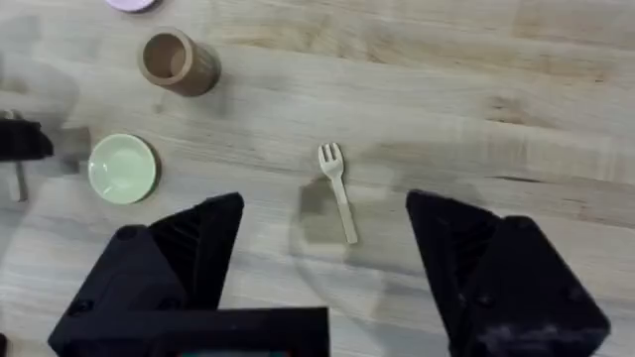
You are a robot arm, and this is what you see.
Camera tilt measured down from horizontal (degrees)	85
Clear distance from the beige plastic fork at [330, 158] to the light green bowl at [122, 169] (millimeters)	183
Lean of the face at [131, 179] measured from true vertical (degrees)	84
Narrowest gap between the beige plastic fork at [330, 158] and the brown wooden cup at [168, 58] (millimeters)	134
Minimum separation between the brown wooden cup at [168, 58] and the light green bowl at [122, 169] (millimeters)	71
